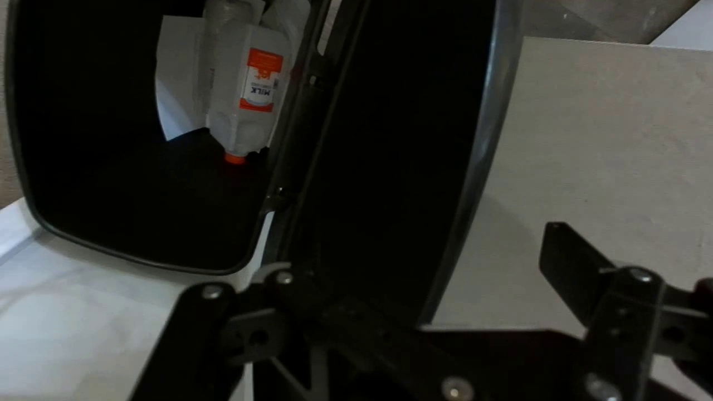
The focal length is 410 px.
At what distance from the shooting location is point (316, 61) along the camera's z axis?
0.433 metres

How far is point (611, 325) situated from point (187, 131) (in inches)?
34.04

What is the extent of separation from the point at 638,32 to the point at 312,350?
126.9 cm

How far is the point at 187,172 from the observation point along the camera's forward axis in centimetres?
70.1

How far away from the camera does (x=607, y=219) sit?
42.8 centimetres

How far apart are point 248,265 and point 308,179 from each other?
14.2cm

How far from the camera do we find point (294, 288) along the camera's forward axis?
11.0cm

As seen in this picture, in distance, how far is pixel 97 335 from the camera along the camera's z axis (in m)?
0.454

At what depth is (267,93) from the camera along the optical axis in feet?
2.441

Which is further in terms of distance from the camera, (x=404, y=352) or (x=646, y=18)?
(x=646, y=18)

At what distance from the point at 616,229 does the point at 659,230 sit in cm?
4.0

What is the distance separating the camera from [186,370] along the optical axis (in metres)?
0.081

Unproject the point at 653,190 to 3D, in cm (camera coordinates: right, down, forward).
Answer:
(29.0, -1.1, 40.3)

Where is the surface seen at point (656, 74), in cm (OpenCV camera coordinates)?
(34.2, -14.5, 47.1)

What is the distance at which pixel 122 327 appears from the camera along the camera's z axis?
18.63 inches

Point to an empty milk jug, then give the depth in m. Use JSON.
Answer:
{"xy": [250, 89], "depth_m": 0.721}

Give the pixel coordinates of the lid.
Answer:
(412, 112)

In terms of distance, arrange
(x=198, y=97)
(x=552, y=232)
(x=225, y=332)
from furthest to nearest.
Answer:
(x=198, y=97) > (x=552, y=232) > (x=225, y=332)

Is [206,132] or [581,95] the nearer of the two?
[581,95]
